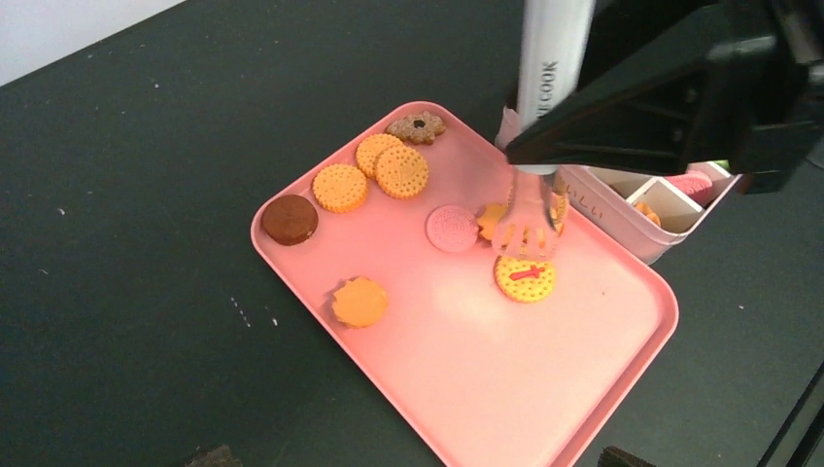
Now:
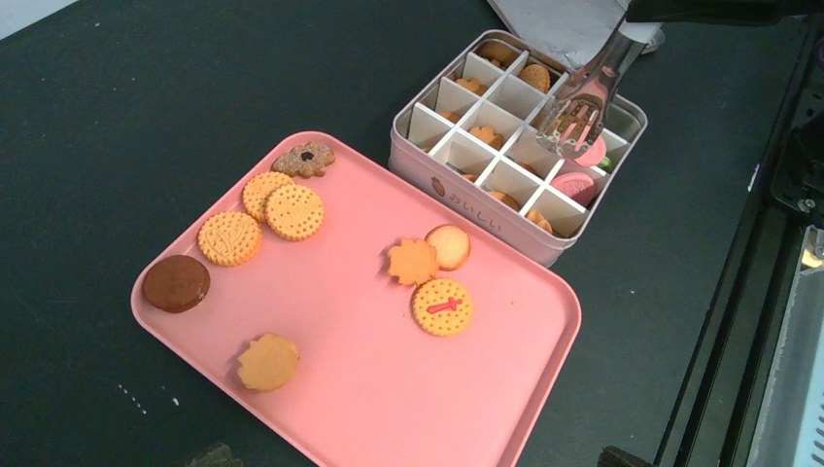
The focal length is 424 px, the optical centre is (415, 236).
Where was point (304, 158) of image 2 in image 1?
[416, 125]
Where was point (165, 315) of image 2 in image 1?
[277, 246]
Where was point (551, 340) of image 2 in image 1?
[640, 337]
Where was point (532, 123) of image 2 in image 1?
hidden
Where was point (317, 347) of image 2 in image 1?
[404, 299]
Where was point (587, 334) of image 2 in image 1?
[681, 340]
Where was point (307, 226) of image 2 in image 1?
[411, 186]
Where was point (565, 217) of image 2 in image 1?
[676, 214]
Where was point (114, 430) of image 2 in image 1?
[222, 334]
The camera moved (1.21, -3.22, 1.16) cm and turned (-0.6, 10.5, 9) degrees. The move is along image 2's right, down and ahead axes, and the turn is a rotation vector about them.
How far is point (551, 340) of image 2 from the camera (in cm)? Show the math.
In image 1: (640, 337)
Lens distortion: small
Without the rotation = (640, 337) rotated by (0.6, -10.5, -9) degrees = (560, 297)
Disparity in y = 297 - 340 = -43 px
Pixels from centre = 297 - 236 = 61 px
Depth = (focal length * move down - pixels from centre * move ahead) / disparity = (424 * (-3.22) - 61 * 1.16) / (-43) = (-1365.28 - 70.76) / (-43) = -1436.04 / (-43) = 33.4 cm
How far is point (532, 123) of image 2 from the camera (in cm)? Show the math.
In image 1: hidden, so can't triangulate
Estimated depth ≈ 38.4 cm
